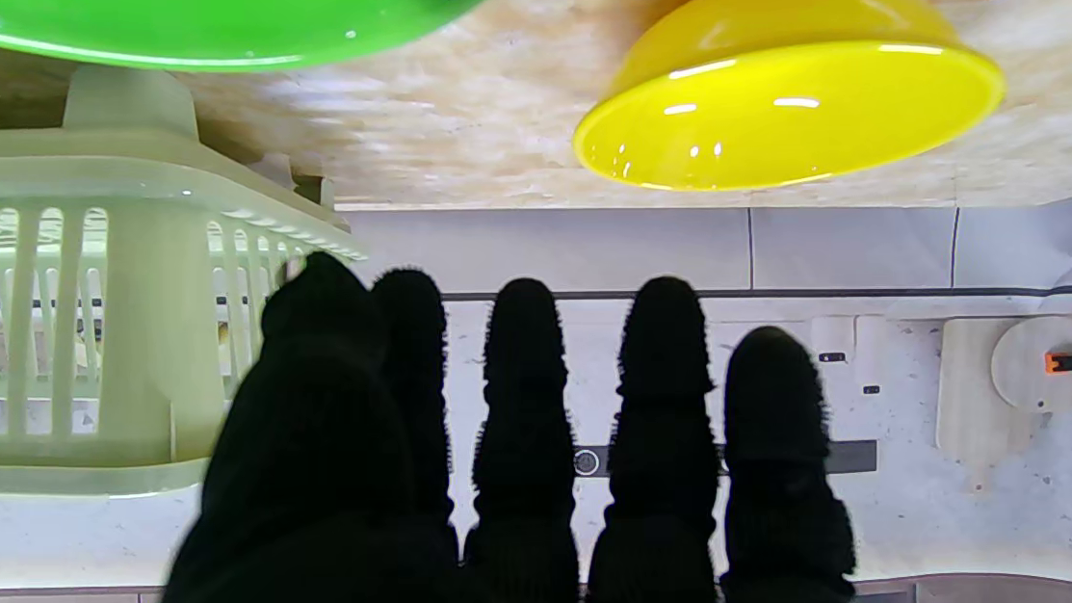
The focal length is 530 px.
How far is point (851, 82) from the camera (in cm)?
20.5
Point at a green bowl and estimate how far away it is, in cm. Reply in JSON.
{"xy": [182, 31], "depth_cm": 12.6}
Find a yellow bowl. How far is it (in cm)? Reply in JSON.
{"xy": [786, 86], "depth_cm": 22.2}
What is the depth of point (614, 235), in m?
0.577
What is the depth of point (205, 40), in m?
0.128
